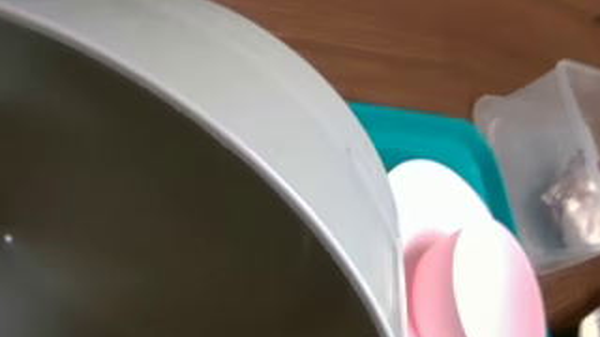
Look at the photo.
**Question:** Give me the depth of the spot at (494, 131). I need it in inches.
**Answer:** Around 22.9 inches

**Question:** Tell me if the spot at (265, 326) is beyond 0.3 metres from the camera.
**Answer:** No

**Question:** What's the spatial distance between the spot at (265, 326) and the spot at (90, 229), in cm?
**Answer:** Around 5.4 centimetres

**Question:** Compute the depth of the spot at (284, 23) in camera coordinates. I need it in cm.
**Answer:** Around 44.7 centimetres

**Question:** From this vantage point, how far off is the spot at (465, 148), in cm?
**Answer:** Around 55.3 centimetres

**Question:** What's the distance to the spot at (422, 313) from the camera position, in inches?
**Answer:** Around 15.8 inches

